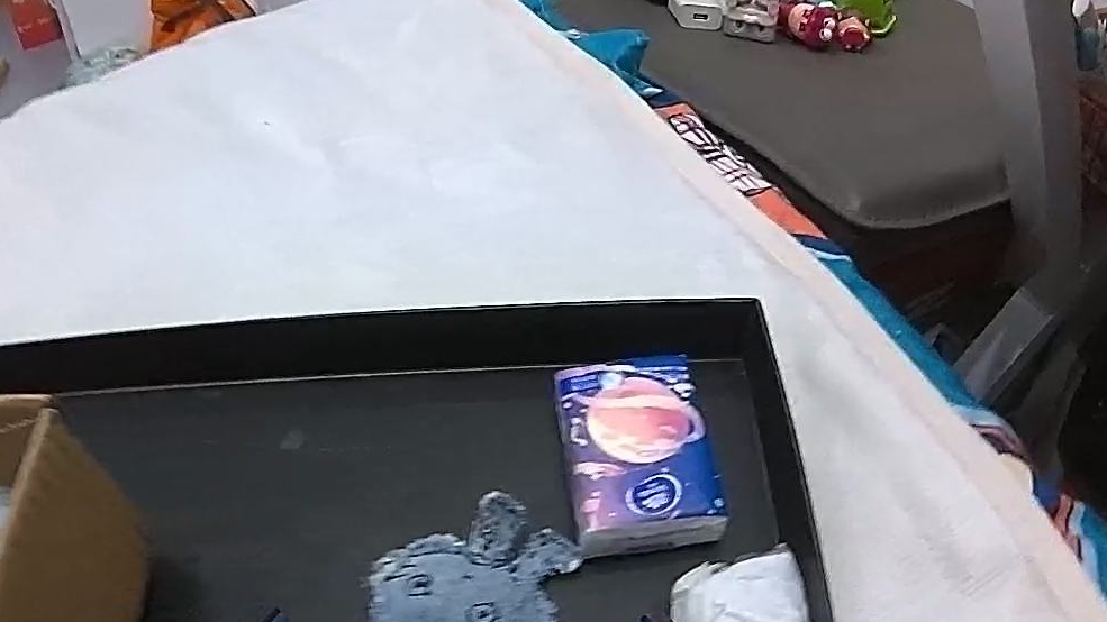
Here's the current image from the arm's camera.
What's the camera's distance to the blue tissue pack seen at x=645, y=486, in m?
approx. 0.275 m
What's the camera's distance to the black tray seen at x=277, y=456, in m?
approx. 0.324 m
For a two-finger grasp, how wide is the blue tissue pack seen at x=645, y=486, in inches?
approx. 2.0 in
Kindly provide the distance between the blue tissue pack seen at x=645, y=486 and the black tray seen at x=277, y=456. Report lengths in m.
approx. 0.142 m
